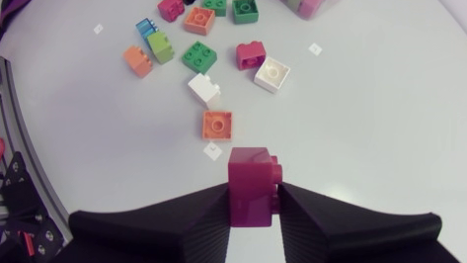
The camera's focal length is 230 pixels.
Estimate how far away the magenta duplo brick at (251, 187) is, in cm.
10.1
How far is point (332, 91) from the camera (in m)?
0.286
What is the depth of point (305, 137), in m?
0.270
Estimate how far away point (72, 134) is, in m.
0.239
